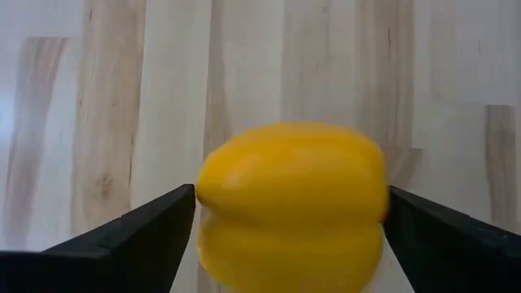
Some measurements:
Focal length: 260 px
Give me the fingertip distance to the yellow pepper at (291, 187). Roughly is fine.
around 2 centimetres

